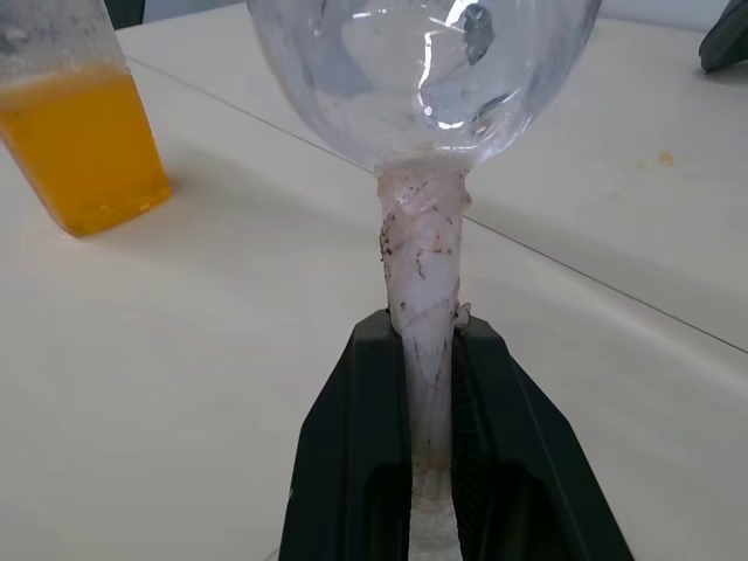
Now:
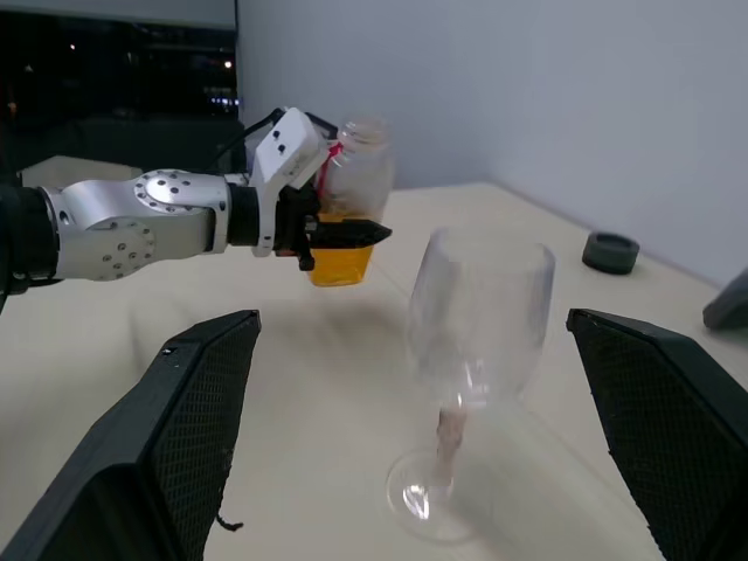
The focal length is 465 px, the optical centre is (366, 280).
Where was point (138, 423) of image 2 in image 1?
on the gripper
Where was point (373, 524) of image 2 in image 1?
out of view
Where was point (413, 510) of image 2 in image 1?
out of view
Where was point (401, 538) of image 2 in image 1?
out of view
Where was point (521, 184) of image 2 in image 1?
out of view
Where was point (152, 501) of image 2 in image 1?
on the gripper
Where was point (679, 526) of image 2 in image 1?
on the gripper
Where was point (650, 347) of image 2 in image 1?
on the gripper
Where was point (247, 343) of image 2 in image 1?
on the gripper
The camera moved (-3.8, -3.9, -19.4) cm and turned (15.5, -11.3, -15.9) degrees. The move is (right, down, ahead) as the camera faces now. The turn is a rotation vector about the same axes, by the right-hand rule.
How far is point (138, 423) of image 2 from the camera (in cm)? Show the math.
Same point in image 1: it moves with the camera, so can't triangulate
Depth by eye ≈ 6.1 cm
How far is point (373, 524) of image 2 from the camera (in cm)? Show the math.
Same point in image 1: out of view, so can't triangulate
Depth by eye ≈ 26.7 cm
